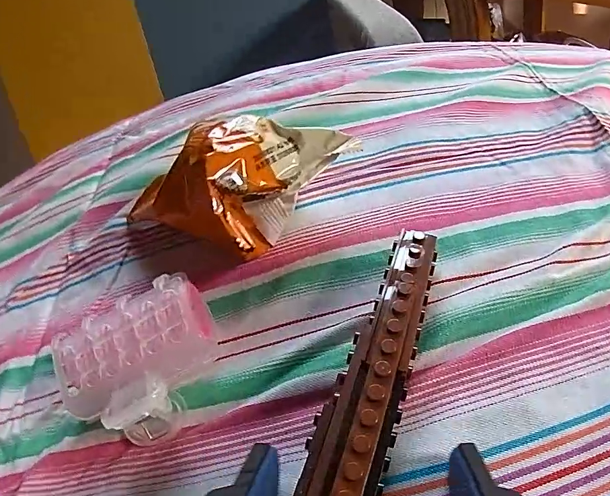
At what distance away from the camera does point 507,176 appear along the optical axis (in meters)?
0.20

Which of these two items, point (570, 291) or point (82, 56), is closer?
point (570, 291)

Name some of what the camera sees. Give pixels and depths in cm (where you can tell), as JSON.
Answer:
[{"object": "brown brick strip", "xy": [364, 431], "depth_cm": 10.4}, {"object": "crumpled orange snack wrapper", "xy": [229, 188], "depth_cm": 16.5}, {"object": "clear clip", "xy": [135, 353]}]

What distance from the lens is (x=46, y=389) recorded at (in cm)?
17.0

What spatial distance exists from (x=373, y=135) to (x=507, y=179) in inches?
3.35

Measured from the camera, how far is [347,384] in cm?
11.9

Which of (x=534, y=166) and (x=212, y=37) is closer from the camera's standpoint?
(x=534, y=166)

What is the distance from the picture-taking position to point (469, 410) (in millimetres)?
119

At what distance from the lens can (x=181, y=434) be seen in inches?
5.37

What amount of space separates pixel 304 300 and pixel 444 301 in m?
0.06

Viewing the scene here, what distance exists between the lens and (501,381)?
12.3cm

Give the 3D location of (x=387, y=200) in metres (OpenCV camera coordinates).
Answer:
(0.040, -0.024, 0.201)

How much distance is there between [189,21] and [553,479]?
3.024 ft

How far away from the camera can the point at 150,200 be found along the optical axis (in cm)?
22.5

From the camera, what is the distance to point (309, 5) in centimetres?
76.0

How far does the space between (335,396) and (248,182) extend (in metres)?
0.09

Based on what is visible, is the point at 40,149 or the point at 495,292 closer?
the point at 495,292

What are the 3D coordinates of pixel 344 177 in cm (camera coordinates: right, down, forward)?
(2.1, -3.9, 22.2)
